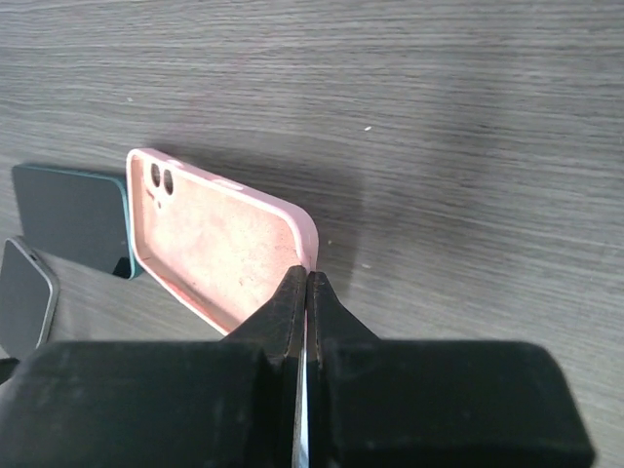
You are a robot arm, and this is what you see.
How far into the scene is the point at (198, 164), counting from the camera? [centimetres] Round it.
Roughly 22 centimetres.

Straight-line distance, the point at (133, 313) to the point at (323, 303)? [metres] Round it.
Approximately 0.23 metres.

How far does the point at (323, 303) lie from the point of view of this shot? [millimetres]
105 millimetres or so.

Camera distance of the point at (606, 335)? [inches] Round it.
About 6 inches.

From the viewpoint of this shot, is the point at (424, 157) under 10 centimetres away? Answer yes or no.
No.

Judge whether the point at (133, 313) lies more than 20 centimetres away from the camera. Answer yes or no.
Yes.

